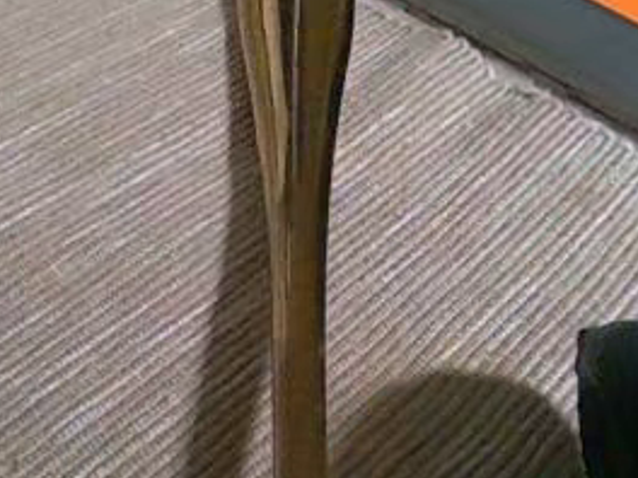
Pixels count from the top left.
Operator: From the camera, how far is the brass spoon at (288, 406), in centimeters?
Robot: Its depth is about 11.0 cm.
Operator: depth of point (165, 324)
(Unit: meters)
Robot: Maybe 0.115 m.
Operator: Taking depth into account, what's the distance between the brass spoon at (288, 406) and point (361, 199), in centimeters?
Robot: About 3.6 cm.
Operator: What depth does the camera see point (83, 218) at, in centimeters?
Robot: 12.3 cm or so.
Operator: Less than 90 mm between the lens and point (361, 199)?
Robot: No.
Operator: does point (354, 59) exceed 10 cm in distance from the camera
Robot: Yes.
